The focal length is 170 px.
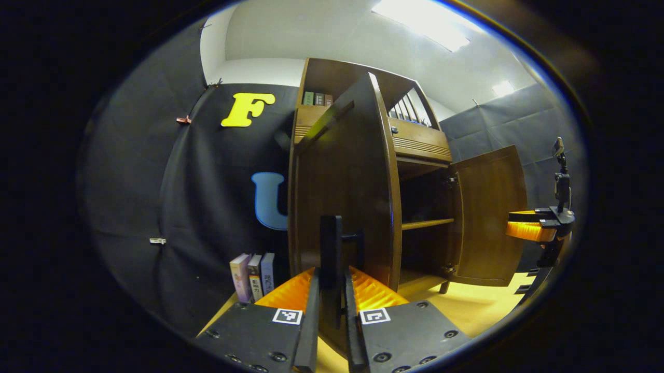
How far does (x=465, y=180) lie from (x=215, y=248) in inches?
43.53

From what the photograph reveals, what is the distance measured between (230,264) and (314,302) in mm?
468

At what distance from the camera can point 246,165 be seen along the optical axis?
755 millimetres

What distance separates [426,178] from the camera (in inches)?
25.25

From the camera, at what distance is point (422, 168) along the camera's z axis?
0.539m

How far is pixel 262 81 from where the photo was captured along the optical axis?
0.941m

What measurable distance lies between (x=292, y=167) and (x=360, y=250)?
0.300 meters

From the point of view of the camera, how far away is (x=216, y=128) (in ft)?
2.381

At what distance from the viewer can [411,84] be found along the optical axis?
0.658 m

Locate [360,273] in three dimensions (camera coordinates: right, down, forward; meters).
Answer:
(0.026, 0.080, 0.120)

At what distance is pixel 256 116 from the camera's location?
816 mm

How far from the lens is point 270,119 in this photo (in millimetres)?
841

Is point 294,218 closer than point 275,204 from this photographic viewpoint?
Yes

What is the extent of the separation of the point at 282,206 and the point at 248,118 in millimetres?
611

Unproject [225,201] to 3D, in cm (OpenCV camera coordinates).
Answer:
(-50.5, 7.2, 68.9)

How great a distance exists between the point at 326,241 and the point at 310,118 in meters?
0.408

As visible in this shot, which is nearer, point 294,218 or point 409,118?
point 294,218

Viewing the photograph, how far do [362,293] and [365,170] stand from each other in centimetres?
12.0

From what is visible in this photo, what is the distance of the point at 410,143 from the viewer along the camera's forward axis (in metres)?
0.468

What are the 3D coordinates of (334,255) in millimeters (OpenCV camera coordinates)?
(3, 55, 111)

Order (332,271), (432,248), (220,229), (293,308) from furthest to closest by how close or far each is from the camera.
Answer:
(220,229) > (432,248) > (332,271) > (293,308)

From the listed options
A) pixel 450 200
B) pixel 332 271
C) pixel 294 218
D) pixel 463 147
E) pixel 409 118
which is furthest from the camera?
pixel 463 147

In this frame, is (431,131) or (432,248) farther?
(432,248)
